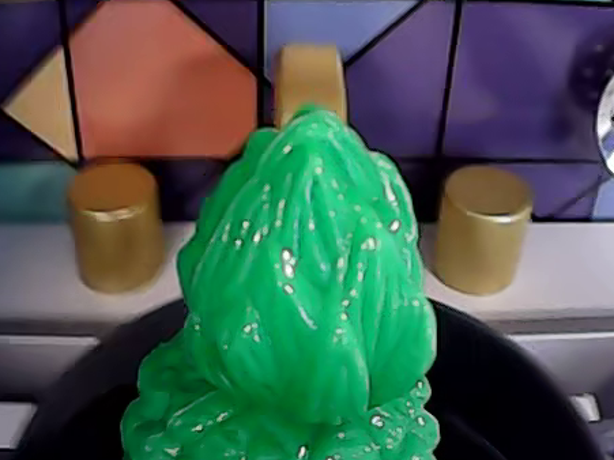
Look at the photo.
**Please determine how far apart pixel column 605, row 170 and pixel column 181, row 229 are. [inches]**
About 5 in.

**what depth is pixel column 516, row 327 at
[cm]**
That's 24 cm.

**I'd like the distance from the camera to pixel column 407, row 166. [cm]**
The depth is 28 cm.

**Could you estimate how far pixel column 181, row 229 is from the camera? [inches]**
Approximately 11 in.

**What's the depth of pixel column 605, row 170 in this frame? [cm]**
That's 28 cm.

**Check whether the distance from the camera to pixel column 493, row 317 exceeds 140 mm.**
Yes

